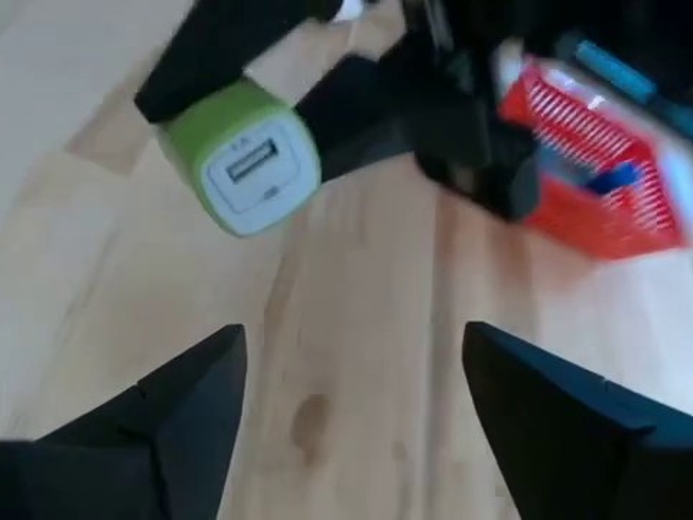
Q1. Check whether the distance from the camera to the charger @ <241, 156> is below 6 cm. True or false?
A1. false

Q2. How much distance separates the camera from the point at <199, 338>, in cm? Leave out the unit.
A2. 20.8

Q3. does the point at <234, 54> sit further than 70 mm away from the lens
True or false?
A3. true

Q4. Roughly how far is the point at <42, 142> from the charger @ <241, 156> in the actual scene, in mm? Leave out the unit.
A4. 165

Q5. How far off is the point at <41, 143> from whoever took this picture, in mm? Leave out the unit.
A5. 208

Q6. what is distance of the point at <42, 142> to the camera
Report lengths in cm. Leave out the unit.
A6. 20.9

